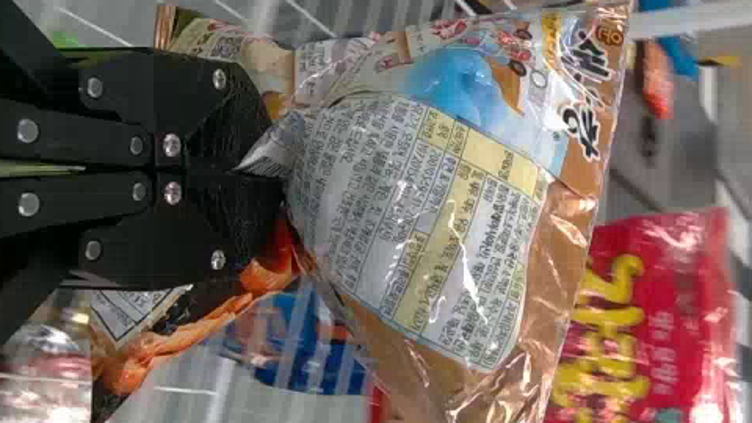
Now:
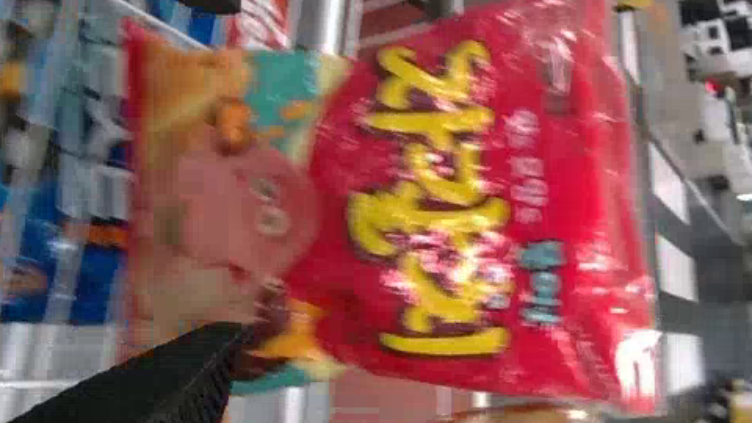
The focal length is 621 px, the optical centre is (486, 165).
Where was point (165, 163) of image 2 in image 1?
hidden
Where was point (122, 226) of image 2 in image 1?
hidden
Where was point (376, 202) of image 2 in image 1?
[563, 371]
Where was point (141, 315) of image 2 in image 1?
[394, 416]
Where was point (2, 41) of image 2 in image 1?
hidden
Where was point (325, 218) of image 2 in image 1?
hidden
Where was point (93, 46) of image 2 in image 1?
hidden
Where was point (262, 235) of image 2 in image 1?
hidden
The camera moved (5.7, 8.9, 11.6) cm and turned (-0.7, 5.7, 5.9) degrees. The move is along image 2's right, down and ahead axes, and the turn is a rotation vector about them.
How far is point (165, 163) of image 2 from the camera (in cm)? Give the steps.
Match in image 1: hidden, so can't triangulate
Depth: about 22.9 cm
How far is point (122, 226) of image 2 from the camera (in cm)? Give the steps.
Match in image 1: hidden, so can't triangulate
Depth: about 31.1 cm
